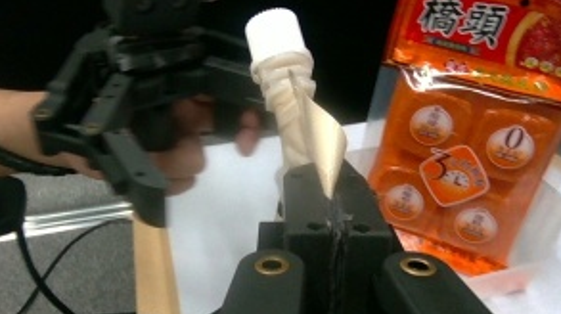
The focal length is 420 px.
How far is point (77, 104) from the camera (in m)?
0.19
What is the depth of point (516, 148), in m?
0.35
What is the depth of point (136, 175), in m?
0.16
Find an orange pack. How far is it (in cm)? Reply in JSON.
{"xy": [483, 102], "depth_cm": 35.6}
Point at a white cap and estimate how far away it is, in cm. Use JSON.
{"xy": [274, 39], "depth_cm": 10.8}
